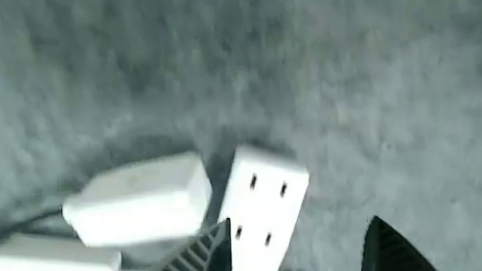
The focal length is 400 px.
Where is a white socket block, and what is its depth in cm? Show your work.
Position in the image: (261, 213)
Edge pixels: (221, 209), (293, 228)
Apparent span = sqrt((293 - 221)^2 + (228 - 209)^2) = 74 px
Real span: about 3.0 cm
Distance from the camera = focal length * real span / apparent span = 400 * 3.0 / 74 = 16.2 cm
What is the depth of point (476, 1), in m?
0.152
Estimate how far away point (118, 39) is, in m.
0.155
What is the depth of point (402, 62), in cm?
16.1
